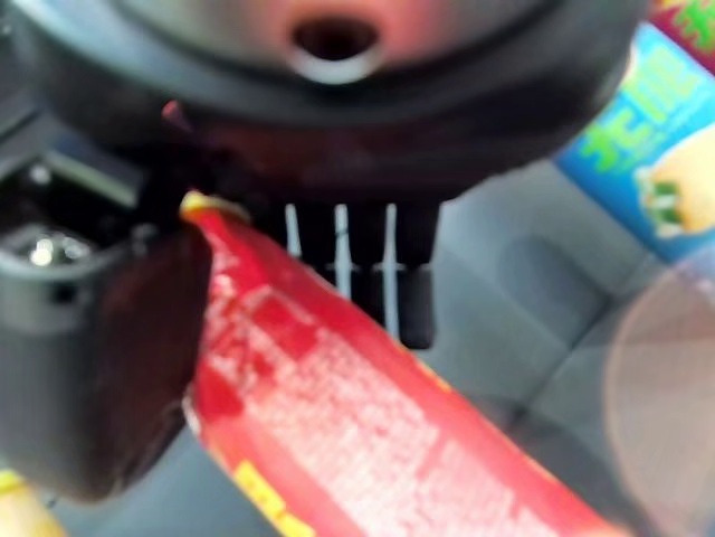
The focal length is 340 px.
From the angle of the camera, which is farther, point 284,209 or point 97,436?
point 284,209

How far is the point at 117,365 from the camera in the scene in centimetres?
5.9

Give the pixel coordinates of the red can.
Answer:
(368, 415)

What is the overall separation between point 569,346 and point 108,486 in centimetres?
30.0

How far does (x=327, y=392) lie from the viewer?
7.6cm

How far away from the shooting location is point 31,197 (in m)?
0.05

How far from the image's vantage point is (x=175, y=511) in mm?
235

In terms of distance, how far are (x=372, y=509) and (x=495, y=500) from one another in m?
0.03

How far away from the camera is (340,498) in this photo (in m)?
0.07

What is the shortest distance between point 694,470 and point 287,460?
0.16 metres

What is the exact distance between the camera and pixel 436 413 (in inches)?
2.95

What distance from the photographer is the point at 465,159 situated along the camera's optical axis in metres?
0.06

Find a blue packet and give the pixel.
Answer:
(647, 157)

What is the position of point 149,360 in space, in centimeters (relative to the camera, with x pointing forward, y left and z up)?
(6.4, 3.9, -1.5)

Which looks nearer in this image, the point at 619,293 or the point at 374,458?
the point at 374,458

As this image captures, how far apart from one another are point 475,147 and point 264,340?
0.200ft

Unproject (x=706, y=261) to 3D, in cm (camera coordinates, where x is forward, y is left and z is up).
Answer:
(14.4, -15.1, 0.8)

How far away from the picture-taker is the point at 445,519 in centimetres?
6.6

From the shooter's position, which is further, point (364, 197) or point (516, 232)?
point (516, 232)
